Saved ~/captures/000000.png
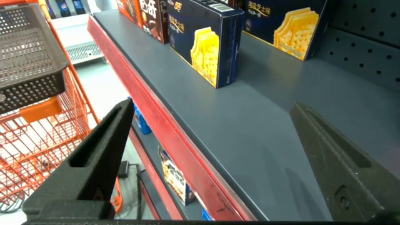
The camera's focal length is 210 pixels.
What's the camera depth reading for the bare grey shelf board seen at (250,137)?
~27.5 centimetres
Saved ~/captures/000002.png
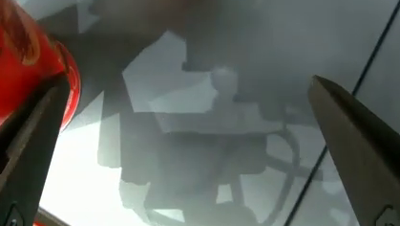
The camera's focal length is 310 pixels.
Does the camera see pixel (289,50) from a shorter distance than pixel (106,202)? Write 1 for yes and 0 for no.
0
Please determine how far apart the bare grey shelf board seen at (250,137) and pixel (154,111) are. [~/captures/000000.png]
~16.0 centimetres
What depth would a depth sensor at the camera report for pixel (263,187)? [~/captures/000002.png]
~21.1 centimetres
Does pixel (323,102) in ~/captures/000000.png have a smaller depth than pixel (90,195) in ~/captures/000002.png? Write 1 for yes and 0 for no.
0
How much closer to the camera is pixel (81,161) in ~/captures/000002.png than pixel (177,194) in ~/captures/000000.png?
35.2 centimetres
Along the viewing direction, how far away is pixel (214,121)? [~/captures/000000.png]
~29.6 centimetres
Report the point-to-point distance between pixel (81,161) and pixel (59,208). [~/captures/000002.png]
~3.2 centimetres
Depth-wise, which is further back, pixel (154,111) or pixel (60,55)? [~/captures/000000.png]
pixel (60,55)
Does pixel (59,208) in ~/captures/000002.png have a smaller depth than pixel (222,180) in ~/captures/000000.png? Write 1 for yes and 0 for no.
1
